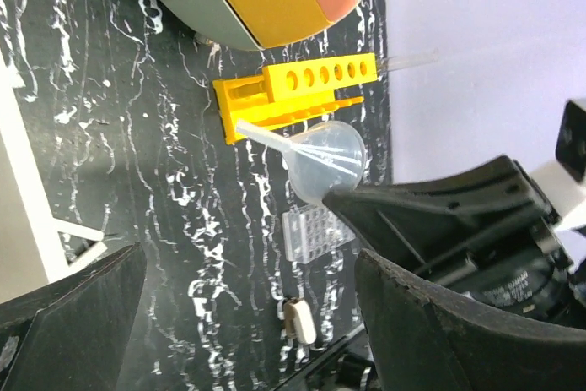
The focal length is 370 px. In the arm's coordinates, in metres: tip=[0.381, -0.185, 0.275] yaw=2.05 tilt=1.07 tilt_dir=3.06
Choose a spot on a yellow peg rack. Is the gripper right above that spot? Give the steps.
Yellow peg rack: pixel (284, 96)
Going straight down, the gripper lands at: (58, 217)
Offset right in the image ≈ 0.206 m
Offset up in the image ≈ 0.128 m
Image right, in the arm's axes = (cos(yaw), sin(yaw)) = (cos(2.05), sin(2.05)) = (-0.461, 0.887)
Image up, in the arm's axes = (-sin(yaw), cos(yaw)) = (-0.887, -0.461)
Move = offset right × image right + offset up × image up = 0.206 × (-0.461, 0.887) + 0.128 × (-0.887, -0.461) = (-0.209, 0.124) m
Goal = tip + move = (0.381, -0.185) + (-0.209, 0.124) = (0.172, -0.061) m
Length of the move = √((-0.209)² + 0.124²) = 0.243 m
Lined up (within 0.02 m)? 0.243 ≥ 0.02, so no
